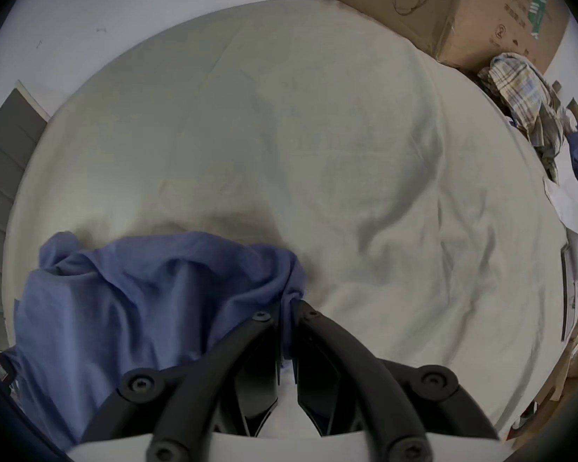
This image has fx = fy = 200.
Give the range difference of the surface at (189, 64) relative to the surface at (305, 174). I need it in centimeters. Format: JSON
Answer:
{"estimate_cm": 7.2}
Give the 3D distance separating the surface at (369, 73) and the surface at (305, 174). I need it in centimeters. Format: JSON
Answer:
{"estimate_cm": 17.4}
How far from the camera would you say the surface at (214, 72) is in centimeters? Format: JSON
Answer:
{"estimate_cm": 19.1}
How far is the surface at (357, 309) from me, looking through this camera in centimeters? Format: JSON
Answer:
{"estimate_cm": 11.1}
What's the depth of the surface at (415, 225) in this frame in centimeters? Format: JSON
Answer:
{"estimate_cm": 12.2}
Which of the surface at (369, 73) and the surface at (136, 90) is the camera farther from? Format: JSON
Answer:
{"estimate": "surface at (136, 90)"}
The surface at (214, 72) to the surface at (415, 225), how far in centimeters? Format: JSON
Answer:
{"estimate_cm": 28.3}
